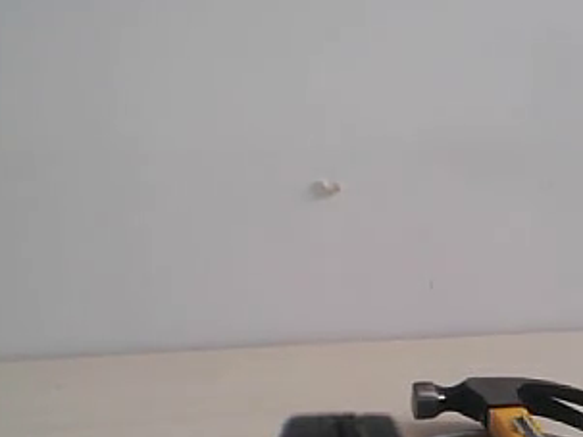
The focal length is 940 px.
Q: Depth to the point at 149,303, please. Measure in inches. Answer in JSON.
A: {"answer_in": 27.4}
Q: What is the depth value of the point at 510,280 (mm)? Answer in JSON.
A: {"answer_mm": 738}
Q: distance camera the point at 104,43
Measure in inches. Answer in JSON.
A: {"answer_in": 24.4}
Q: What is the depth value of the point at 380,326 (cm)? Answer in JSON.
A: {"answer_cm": 73.4}
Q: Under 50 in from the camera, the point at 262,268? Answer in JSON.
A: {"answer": true}
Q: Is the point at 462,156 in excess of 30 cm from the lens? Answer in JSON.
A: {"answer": true}
